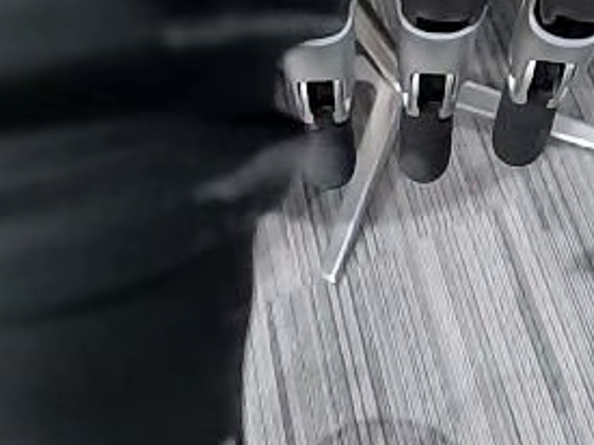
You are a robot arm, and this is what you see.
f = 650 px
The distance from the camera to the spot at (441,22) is 0.129 m.
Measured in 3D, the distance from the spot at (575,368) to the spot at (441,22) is 0.550 m.
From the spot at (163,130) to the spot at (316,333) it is 0.722 m.
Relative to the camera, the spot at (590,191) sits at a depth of 0.632 m.
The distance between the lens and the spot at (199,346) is 0.068 m.
